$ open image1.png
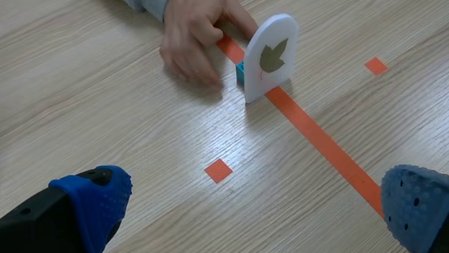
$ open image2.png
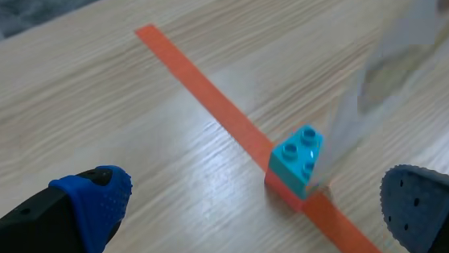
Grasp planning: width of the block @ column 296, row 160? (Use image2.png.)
1.0 in
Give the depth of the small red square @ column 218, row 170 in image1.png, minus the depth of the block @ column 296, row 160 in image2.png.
4.8 in
